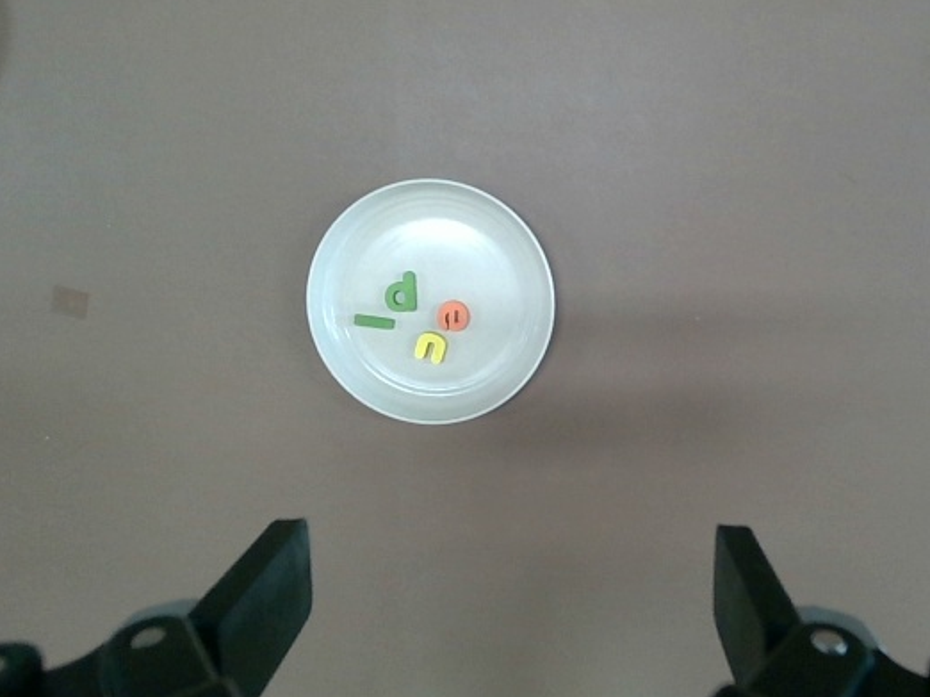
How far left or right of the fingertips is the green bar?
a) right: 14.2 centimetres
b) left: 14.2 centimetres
b
